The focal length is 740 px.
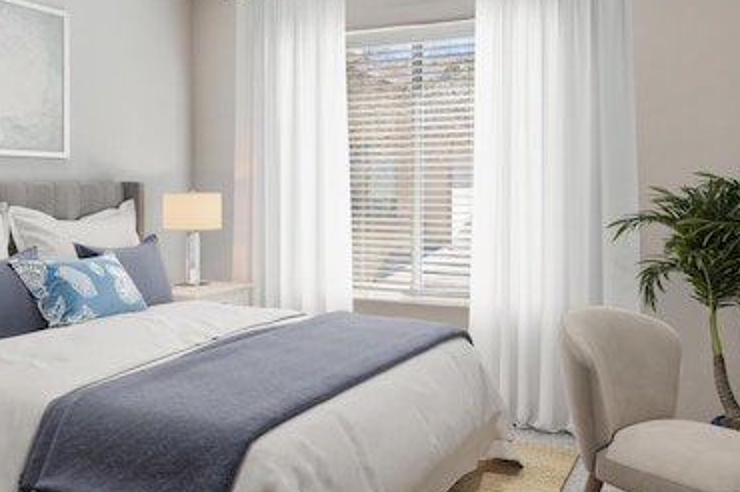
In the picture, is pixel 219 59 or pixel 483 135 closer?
pixel 483 135

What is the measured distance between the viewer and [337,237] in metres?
4.54

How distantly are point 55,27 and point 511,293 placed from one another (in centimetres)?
287

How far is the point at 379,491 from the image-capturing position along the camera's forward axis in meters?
2.21

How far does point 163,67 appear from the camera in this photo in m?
4.72

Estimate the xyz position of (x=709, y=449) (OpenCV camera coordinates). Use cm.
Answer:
(96, 57, 222)

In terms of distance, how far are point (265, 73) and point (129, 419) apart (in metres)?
3.06

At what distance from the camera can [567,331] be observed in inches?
94.4

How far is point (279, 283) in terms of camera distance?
4.70m

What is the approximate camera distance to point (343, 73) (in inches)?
175

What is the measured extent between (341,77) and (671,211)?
2044mm

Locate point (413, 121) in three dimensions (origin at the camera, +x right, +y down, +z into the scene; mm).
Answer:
(258, -767, 4508)

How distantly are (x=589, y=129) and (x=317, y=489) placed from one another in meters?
2.60

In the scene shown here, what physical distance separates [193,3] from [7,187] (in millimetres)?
2042

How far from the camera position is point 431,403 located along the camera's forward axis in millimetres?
2686

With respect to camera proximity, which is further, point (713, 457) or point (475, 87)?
point (475, 87)

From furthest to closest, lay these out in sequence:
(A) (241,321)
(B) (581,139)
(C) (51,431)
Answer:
(B) (581,139)
(A) (241,321)
(C) (51,431)

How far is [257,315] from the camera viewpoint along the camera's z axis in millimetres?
3366

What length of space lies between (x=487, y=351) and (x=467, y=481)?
1.00 metres

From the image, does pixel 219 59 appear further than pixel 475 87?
Yes

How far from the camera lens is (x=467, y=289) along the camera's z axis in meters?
4.45

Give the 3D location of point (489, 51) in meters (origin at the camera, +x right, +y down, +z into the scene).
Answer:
(0.65, -1.08, 4.06)

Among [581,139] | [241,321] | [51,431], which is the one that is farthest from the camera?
[581,139]
